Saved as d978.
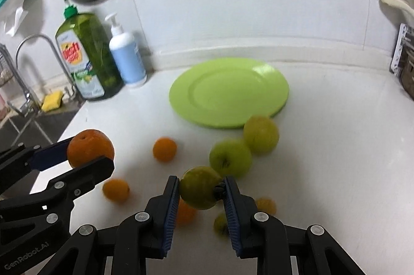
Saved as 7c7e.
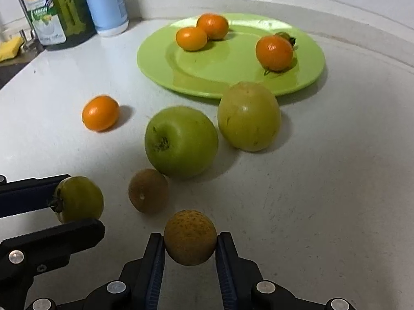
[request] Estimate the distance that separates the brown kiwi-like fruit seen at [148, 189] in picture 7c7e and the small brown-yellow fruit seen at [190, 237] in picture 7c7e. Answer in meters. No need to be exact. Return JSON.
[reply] {"value_m": 0.06}
